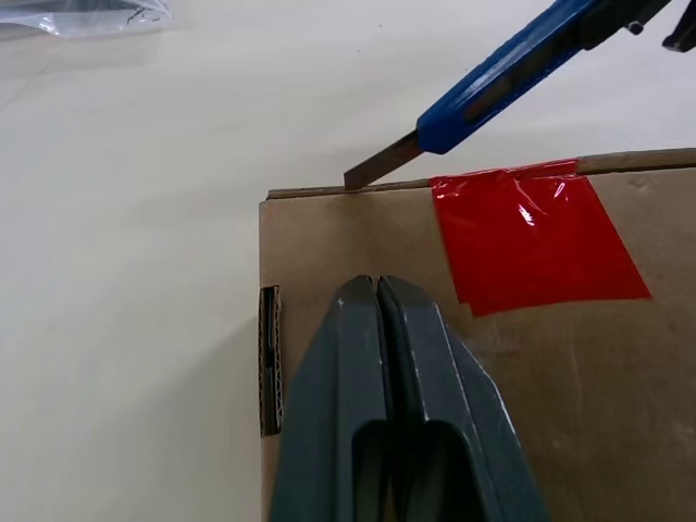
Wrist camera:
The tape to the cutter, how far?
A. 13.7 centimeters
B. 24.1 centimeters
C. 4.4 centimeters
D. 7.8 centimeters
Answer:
C
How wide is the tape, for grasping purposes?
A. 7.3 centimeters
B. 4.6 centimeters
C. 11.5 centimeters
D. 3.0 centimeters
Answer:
B
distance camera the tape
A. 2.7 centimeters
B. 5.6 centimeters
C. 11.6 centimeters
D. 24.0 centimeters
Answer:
C
